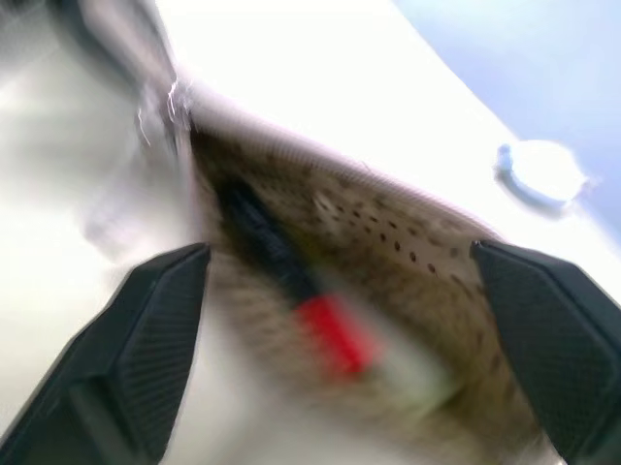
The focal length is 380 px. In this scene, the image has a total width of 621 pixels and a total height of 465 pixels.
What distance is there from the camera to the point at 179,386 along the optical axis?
3.02 inches

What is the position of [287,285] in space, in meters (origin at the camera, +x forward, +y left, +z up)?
(0.197, 0.009, -0.027)

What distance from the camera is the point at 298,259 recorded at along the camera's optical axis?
8.02 inches

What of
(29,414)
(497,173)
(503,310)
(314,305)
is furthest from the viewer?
(497,173)

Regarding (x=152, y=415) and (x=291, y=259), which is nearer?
(x=152, y=415)

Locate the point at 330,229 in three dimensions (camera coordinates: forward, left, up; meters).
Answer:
(0.206, -0.013, 0.002)

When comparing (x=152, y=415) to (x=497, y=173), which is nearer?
(x=152, y=415)

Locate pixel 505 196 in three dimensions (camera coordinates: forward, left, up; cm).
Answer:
(42.8, -22.4, 4.1)

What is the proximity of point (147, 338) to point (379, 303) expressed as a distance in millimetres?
157

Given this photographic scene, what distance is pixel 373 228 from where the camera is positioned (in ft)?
0.61

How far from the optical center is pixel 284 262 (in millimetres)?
200

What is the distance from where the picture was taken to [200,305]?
92mm

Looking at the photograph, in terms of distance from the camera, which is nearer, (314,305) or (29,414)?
(29,414)

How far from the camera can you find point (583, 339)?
6.1cm

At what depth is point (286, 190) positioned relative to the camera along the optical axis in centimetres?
20.1

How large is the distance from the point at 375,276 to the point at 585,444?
0.14m

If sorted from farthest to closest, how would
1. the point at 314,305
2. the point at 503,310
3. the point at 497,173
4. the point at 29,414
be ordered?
the point at 497,173
the point at 314,305
the point at 503,310
the point at 29,414

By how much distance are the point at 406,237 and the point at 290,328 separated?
2.85 inches

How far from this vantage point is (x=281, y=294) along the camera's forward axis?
0.20 m

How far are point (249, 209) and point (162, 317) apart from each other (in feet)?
0.47

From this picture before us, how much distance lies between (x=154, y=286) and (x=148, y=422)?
0.075 feet

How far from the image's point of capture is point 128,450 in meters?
0.06

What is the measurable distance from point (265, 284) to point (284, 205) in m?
0.04
